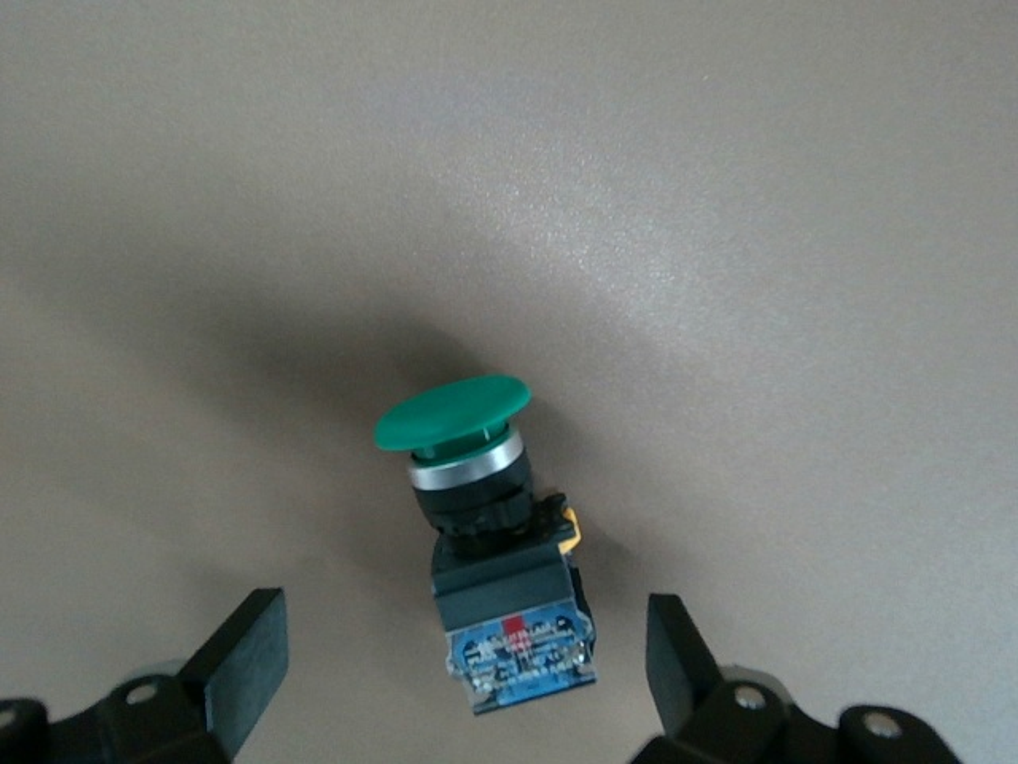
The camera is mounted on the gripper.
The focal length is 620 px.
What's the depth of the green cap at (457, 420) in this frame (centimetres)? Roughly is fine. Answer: 14 centimetres
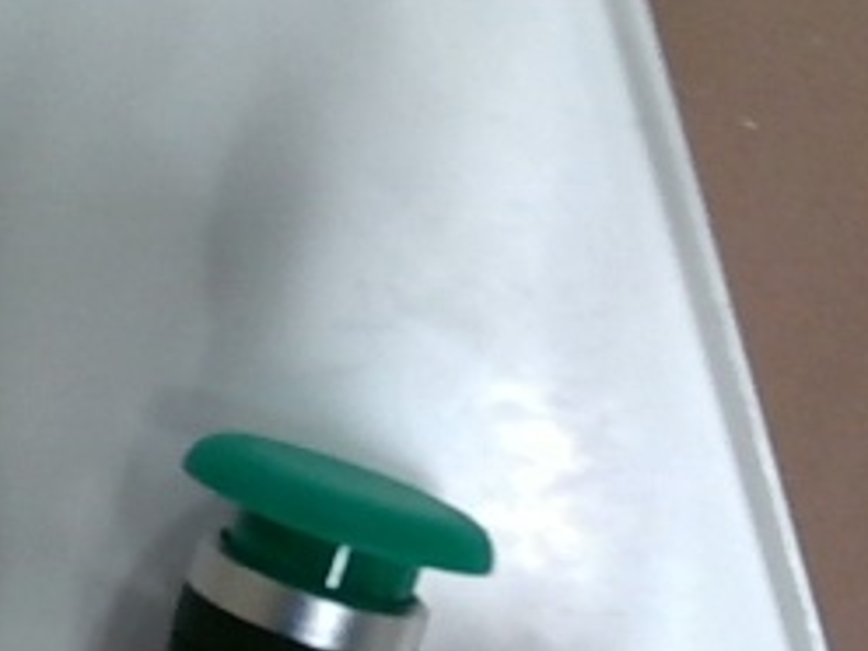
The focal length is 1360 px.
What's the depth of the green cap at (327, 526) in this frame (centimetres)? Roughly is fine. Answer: 16 centimetres
